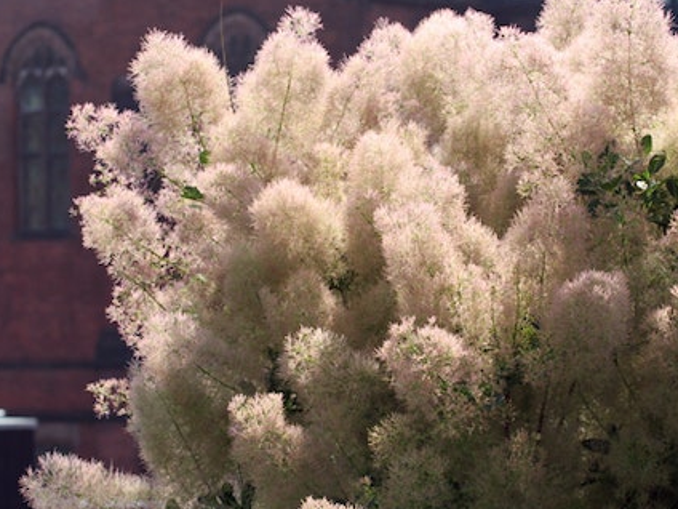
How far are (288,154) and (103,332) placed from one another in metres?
26.6

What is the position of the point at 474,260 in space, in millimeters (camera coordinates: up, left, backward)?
(-15, -364, -5379)

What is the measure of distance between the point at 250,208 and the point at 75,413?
26826mm

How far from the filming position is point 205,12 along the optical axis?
31.2m

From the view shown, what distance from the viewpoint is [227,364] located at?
5.56 meters

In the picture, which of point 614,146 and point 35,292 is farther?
point 35,292

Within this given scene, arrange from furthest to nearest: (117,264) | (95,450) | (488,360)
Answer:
(95,450), (117,264), (488,360)

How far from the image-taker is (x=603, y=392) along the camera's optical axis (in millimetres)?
5295

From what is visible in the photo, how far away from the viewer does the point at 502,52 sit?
19.1ft

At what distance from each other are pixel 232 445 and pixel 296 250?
58 centimetres

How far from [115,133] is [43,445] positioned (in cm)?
2662

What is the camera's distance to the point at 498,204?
575 cm

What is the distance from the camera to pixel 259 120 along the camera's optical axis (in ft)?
20.0

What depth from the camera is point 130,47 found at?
31.9 meters

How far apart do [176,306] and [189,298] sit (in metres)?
0.05

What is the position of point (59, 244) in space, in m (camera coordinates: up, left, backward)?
(0.17, 4.65, -33.22)

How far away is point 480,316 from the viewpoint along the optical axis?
5.18 m

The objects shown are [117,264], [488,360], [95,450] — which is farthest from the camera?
[95,450]

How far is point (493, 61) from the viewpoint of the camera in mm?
5888

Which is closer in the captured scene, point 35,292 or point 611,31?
point 611,31

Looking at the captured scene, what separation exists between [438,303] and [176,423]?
89 centimetres

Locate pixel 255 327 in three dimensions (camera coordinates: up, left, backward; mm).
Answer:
(-206, 238, -5656)
